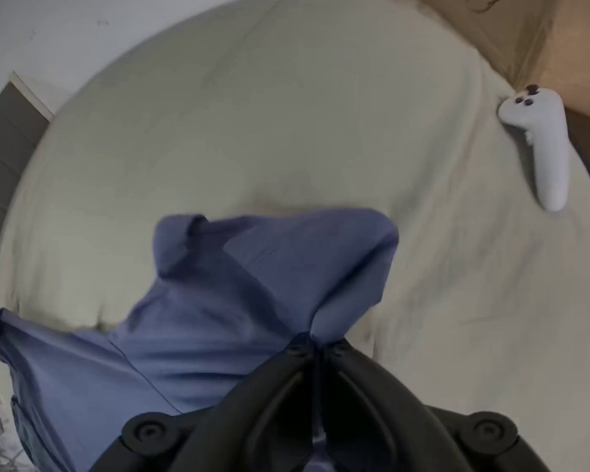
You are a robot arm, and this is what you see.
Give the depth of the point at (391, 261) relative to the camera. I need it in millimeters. The depth is 126 millimeters.
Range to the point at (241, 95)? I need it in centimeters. The depth is 21.5 centimeters.
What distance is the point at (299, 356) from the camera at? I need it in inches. Around 3.3 inches.
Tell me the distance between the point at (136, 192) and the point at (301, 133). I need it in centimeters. 16.5 centimeters or so.
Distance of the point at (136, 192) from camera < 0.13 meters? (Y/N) N.
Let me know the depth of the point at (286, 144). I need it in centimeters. 17.6 centimeters.
